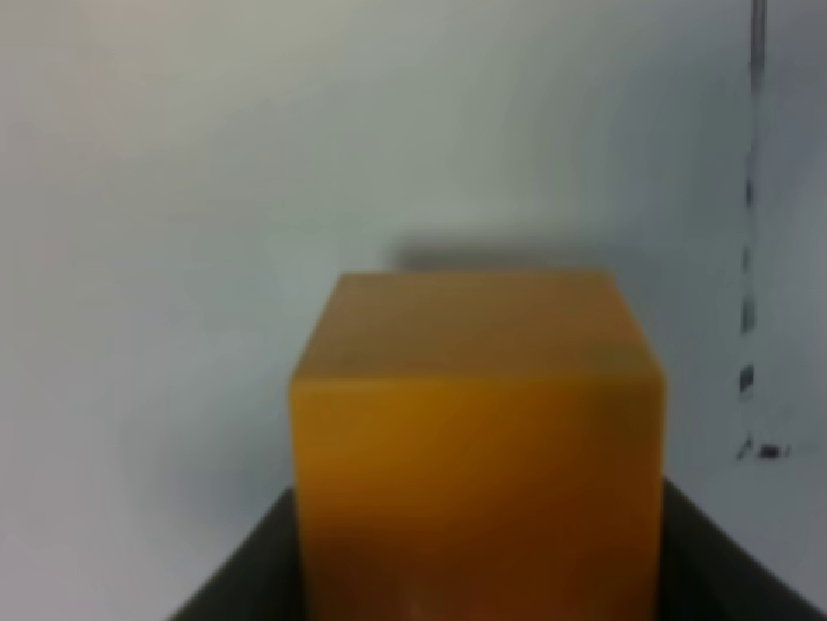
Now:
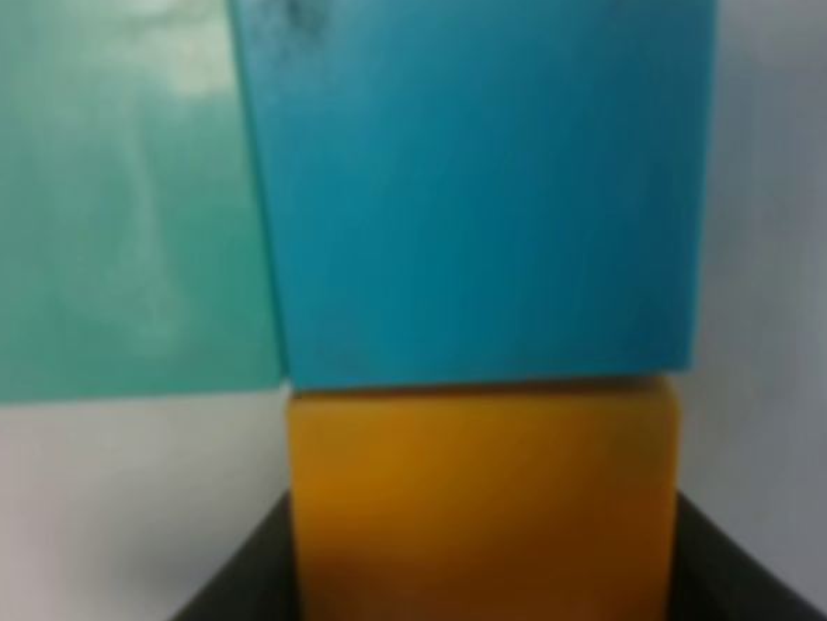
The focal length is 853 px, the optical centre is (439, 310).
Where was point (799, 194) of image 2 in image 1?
out of view
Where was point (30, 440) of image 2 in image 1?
out of view
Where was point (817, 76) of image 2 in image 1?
out of view
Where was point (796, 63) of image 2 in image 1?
out of view
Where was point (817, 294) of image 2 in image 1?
out of view
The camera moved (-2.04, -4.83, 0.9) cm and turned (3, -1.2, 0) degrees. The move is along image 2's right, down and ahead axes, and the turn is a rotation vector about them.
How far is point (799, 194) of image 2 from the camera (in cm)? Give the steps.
Match in image 1: out of view, so can't triangulate
Estimated depth ≈ 11.8 cm
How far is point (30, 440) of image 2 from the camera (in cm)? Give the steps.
Match in image 1: out of view, so can't triangulate
Estimated depth ≈ 13.0 cm
